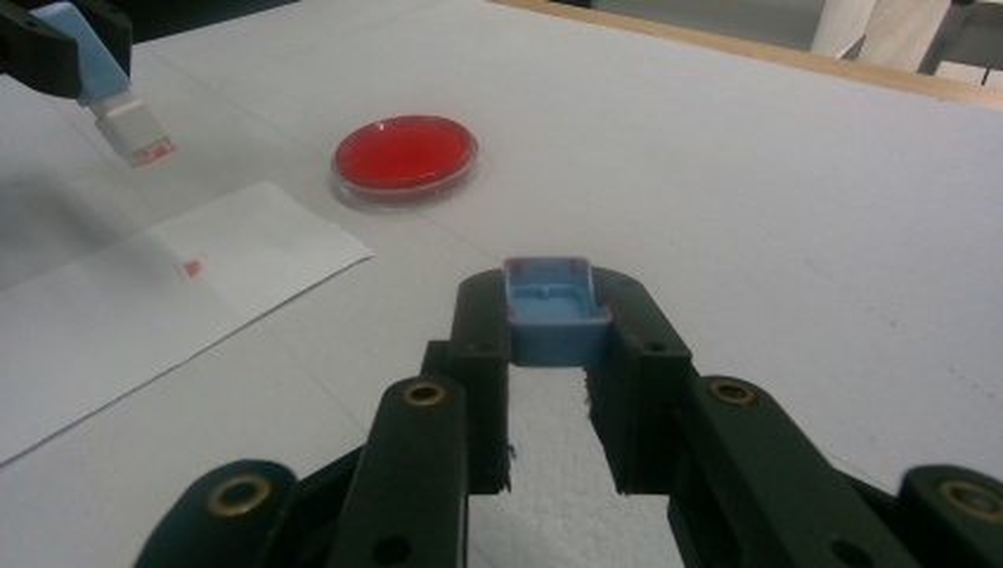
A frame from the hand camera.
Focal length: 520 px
<question>If this photo were flipped top-to-bottom, on which side of centre would the stamp be: left or right?</question>
<answer>Left</answer>
<question>Starting at the small blue cap at (545, 299) in the picture, which horizontal direction leads away from the stamp, left or right?</question>
<answer>Right</answer>
<question>Which of the small blue cap at (545, 299) or the stamp leaves more empty space between itself and the bottom of the image?</question>
<answer>The stamp</answer>
<question>Of the statements the stamp is nearer or the small blue cap at (545, 299) is nearer, regarding closeness to the lens, which one is an error?</question>
<answer>The stamp is nearer</answer>
